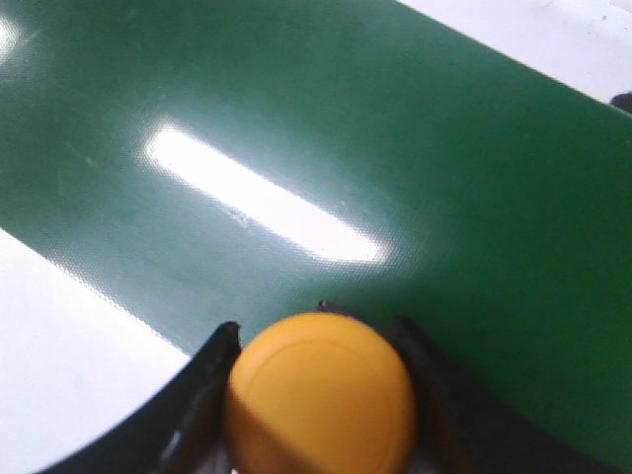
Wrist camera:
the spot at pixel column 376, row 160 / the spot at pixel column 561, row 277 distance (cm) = 7.3
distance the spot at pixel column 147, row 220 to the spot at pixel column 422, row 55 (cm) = 11.6
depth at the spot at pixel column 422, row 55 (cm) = 17.6
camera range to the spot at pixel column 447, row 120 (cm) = 17.2
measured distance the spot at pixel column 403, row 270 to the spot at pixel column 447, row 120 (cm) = 5.5
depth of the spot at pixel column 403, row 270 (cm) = 16.7
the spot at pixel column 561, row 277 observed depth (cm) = 16.2
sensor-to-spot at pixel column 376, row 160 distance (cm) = 17.3
